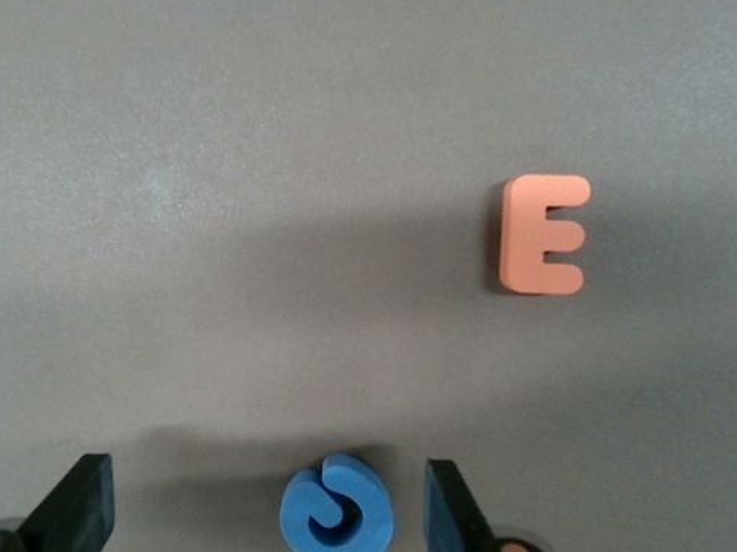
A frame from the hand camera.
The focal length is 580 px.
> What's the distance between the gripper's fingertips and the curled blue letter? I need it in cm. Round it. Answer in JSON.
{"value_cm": 2}
